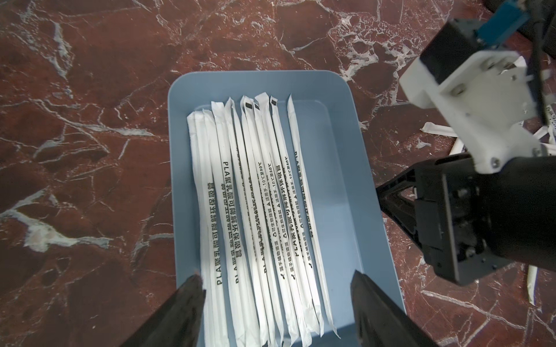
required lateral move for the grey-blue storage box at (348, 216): Right.
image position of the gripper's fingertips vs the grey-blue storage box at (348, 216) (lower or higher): Lower.
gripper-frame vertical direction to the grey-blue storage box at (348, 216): Down.
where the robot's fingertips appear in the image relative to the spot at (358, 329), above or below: Above.
